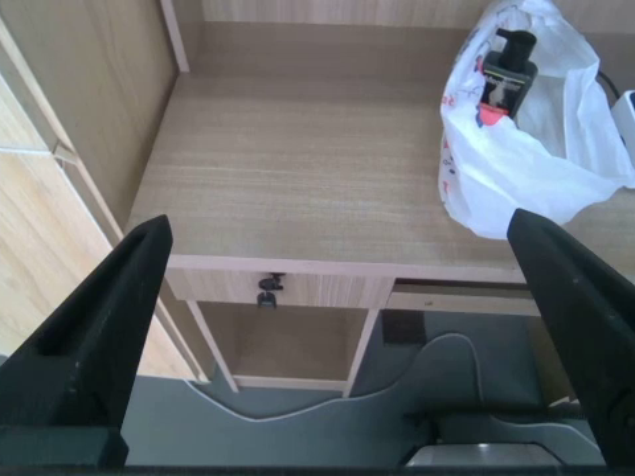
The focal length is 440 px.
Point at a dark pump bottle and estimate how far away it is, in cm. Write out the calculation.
Position in the image: (511, 72)
Endpoints: (485, 61), (532, 82)
Apparent size = sqrt((532 - 485)^2 + (82 - 61)^2) = 51 px
Actual size: about 6.0 cm
Depth = focal length * actual size / apparent size = 440 * 6.0 / 51 = 51.8 cm
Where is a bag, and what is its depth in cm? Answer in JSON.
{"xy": [549, 165], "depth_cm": 42.0}
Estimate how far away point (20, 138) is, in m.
0.42
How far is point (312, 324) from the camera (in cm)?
109.2
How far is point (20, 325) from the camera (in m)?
0.86
